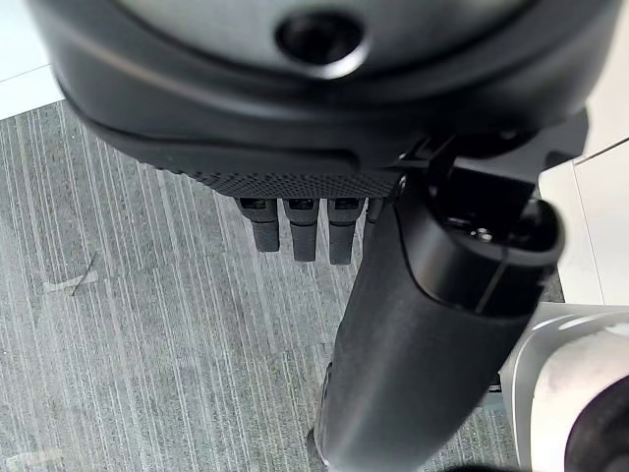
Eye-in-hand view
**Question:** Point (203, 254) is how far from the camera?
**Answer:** about 56.2 cm

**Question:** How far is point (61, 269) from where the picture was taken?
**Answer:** about 56.0 cm

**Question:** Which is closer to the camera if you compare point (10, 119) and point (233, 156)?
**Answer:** point (233, 156)

